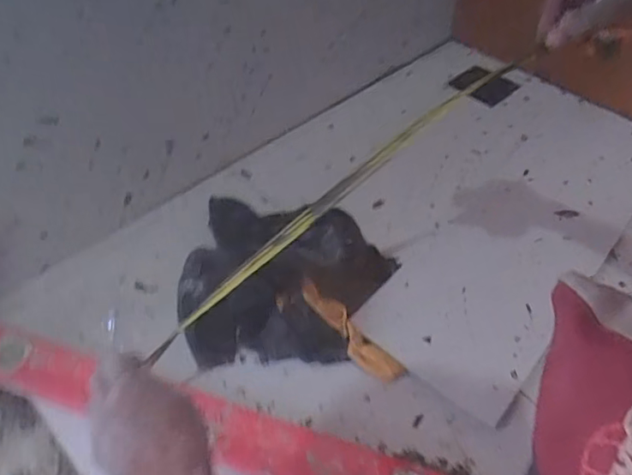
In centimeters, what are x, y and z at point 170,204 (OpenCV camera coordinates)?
(-21.0, -4.8, 79.4)

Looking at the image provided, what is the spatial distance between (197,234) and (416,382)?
0.405 m

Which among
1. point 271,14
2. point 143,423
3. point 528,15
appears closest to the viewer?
point 143,423

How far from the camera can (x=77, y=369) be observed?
607 mm

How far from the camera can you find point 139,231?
0.785 metres

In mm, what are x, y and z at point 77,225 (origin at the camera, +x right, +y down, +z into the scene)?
(-312, -16, 719)

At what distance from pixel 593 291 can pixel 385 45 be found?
843 mm

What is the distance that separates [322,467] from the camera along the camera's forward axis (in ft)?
1.762

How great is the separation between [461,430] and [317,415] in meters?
0.153

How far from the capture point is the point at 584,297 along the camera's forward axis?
260 millimetres

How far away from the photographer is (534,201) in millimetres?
805

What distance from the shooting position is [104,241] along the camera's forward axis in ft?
2.481

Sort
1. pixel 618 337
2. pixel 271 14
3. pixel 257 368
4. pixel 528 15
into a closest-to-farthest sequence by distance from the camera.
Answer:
pixel 618 337 → pixel 257 368 → pixel 271 14 → pixel 528 15

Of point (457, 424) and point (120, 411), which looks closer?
point (120, 411)

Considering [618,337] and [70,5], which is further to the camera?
[70,5]

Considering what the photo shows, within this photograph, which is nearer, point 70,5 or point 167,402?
point 167,402

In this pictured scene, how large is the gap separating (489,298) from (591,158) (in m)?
0.365

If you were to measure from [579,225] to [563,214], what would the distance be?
26mm

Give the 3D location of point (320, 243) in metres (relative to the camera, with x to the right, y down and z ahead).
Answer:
(0.006, 0.007, 0.697)

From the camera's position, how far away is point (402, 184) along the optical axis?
83.2cm

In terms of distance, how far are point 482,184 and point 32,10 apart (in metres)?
0.637

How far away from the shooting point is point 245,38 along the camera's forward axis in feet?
2.438

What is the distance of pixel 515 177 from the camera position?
33.19 inches
